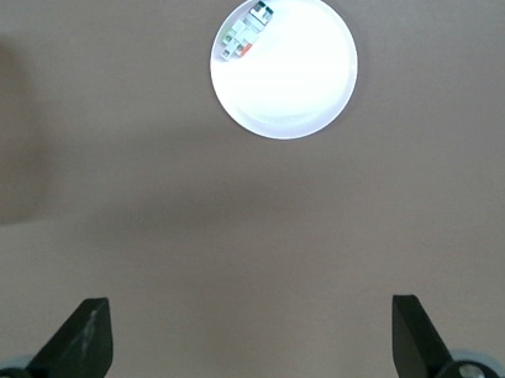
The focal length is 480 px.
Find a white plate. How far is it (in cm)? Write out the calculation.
Location: (293, 83)
Endpoints: (210, 65), (357, 65)
Apparent span = 357 - 210 = 147 px
Physical span ≈ 18.5 cm
Distance from the camera = focal length · physical span / apparent span = 480 · 18.5 / 147 = 60.4 cm
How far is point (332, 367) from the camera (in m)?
0.680
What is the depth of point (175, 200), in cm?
64.9
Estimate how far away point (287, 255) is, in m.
0.656
